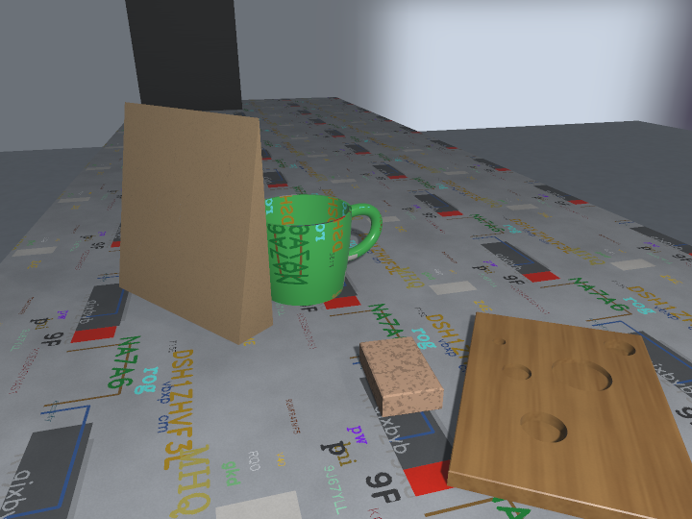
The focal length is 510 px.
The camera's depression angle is 23 deg.
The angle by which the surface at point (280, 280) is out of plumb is 8 deg.
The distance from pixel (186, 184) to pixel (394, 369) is 18.5cm.
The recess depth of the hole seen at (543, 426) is 0.6cm.
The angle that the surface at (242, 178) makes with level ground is 77 deg.
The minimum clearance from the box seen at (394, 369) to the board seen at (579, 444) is 0.9cm.
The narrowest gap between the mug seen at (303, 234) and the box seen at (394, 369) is 7.6cm.
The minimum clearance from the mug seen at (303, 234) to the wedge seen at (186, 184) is 1.9cm.
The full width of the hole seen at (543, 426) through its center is 2.2cm.
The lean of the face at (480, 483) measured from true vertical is 2 deg.
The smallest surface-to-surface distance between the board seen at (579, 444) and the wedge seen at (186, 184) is 13.3cm.
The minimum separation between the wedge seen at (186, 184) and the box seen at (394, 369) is 7.3cm.
